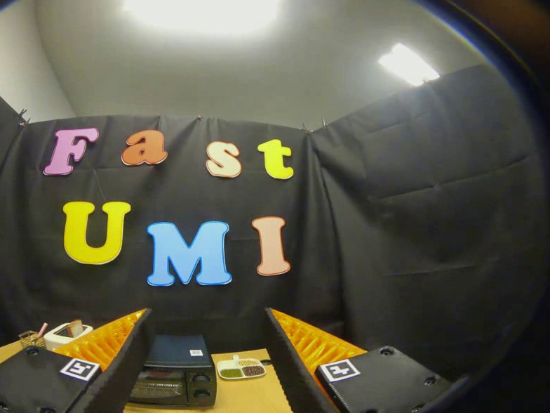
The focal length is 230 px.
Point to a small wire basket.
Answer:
(30, 338)

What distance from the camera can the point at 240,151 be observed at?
1198 mm

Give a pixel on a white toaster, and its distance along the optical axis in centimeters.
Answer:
(63, 337), 33.8 centimeters

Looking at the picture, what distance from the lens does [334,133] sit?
124.4cm

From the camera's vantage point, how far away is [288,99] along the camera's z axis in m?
1.93

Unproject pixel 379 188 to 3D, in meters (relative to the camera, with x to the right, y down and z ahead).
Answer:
(0.460, -0.094, 0.931)

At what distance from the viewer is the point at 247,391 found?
438mm

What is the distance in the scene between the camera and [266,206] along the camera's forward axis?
110.2 centimetres

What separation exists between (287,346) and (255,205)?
39.35 inches

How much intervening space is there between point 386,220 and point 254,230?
0.58 metres

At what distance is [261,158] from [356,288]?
2.855ft

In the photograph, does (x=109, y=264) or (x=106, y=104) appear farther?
(x=106, y=104)

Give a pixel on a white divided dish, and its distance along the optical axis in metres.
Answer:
(242, 368), 0.586 metres

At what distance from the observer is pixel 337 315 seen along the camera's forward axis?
90.0 centimetres

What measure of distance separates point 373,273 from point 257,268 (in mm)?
499

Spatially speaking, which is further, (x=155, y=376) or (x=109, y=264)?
(x=109, y=264)

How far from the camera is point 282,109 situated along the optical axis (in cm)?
200.4

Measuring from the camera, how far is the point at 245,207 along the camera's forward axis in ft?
3.48

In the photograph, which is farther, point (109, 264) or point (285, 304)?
point (285, 304)

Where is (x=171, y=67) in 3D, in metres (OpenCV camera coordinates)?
(-0.757, -1.389, 1.474)

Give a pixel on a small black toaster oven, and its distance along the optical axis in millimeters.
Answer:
(175, 377), 313 millimeters
